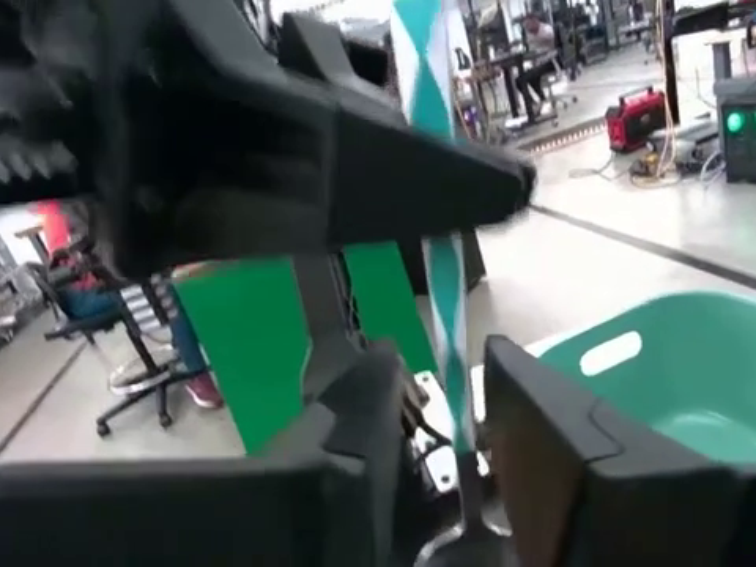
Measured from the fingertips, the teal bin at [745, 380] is 414 millimeters away.
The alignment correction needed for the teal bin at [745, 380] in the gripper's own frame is 276 millimeters right and 165 millimeters down.
